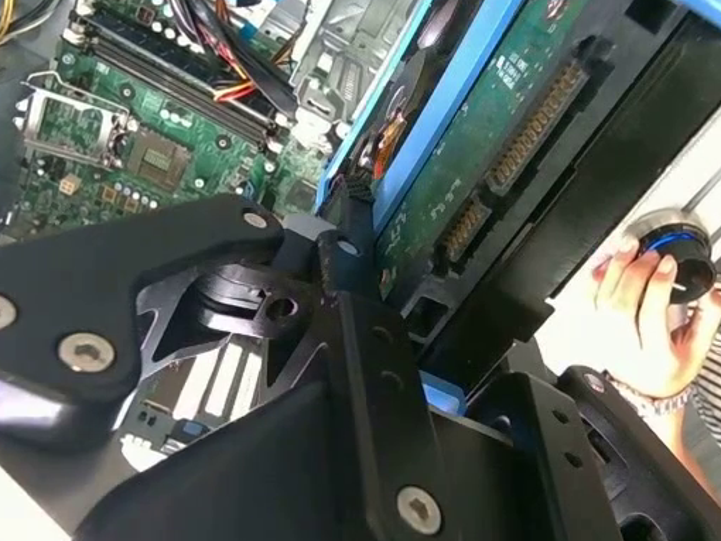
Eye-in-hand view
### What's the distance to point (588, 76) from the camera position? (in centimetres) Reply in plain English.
The distance between the lens and point (588, 76) is 8.8 centimeters.

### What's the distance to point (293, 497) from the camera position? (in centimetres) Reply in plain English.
The distance between the lens and point (293, 497) is 6.4 centimeters.

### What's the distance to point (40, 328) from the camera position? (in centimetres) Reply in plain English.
The distance between the lens and point (40, 328) is 6.6 centimeters.

